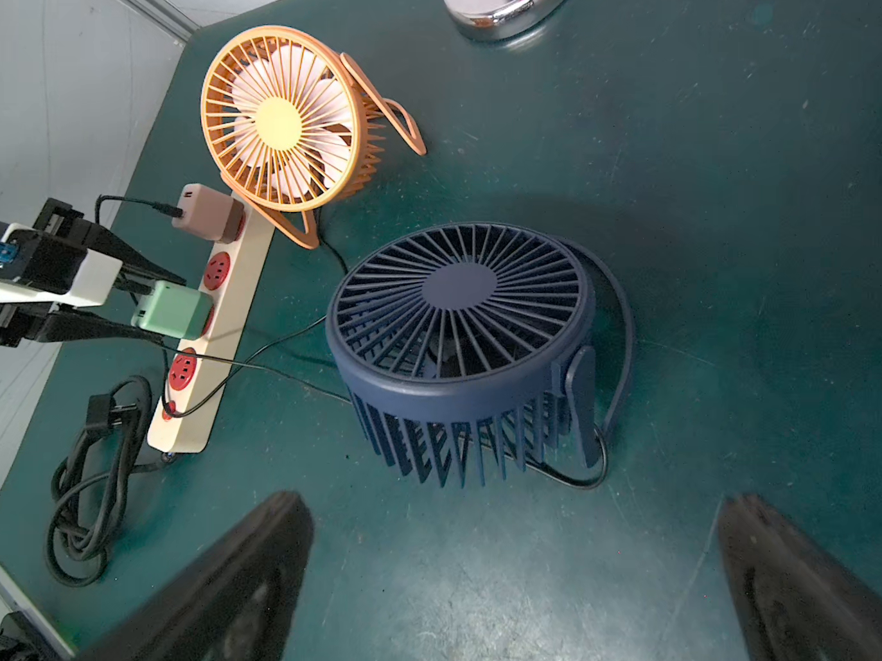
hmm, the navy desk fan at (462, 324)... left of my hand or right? left
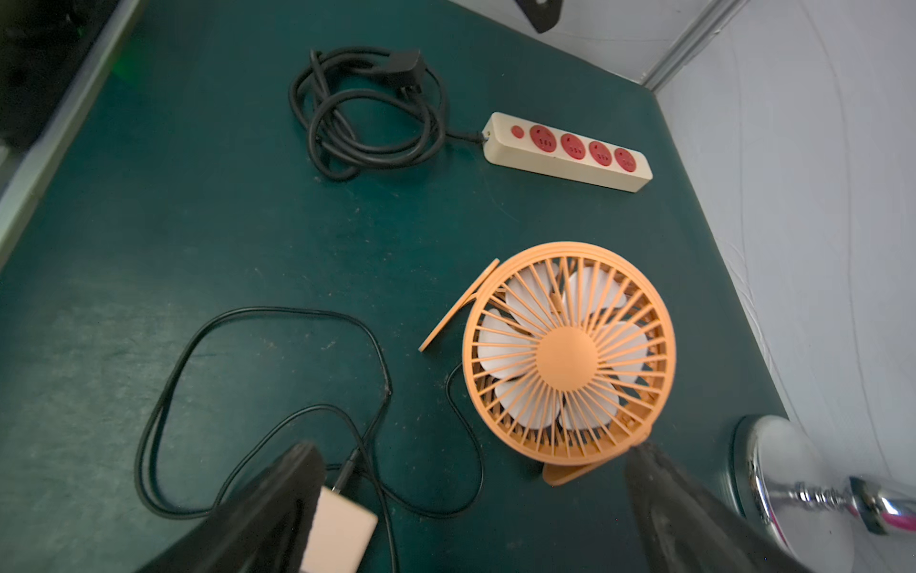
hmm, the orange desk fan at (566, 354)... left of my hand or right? right
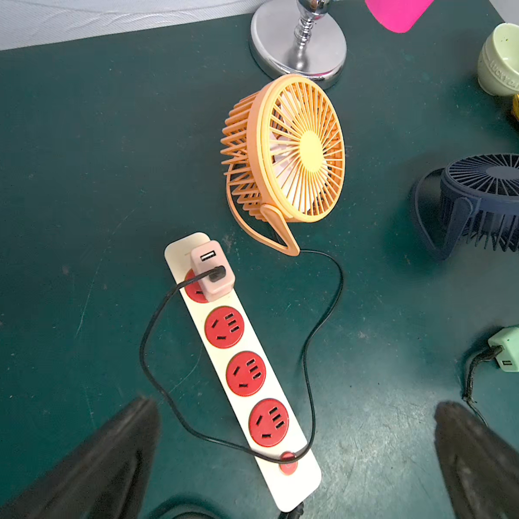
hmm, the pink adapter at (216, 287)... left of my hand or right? left
